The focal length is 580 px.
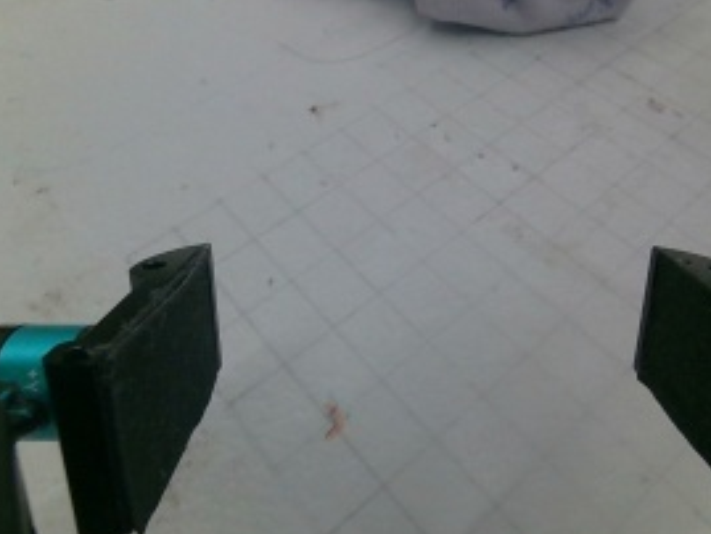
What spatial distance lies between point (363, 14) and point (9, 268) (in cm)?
19.8

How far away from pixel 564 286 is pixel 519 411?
0.157ft

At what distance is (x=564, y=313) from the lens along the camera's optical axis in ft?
0.61

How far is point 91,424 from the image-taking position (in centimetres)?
6.8

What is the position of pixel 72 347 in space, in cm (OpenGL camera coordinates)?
(-3.3, -0.9, -6.9)

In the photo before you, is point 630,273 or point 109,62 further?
point 109,62

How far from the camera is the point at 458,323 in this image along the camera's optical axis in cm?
18.5

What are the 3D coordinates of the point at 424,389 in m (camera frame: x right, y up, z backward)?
(0.021, -0.037, -0.173)

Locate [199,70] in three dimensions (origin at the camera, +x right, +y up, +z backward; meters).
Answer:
(-0.073, 0.092, -0.268)

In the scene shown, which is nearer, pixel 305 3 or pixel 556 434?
pixel 556 434

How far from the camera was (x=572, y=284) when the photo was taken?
191 millimetres

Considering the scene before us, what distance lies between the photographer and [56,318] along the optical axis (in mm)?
194

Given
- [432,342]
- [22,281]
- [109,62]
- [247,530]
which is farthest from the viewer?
[109,62]

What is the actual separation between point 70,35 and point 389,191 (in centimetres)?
19.4

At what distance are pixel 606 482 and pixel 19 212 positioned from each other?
0.22 meters

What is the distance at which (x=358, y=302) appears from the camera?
19.2 cm

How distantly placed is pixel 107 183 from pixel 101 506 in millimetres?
183

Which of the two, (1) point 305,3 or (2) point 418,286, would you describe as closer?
(2) point 418,286

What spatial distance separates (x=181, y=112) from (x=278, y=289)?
10.6 cm

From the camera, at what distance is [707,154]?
8.73 inches

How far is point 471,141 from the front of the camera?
23.2cm

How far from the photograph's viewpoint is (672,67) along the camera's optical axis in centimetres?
25.4

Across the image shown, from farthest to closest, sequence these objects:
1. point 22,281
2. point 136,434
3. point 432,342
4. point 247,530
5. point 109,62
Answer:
point 109,62 → point 22,281 → point 432,342 → point 247,530 → point 136,434
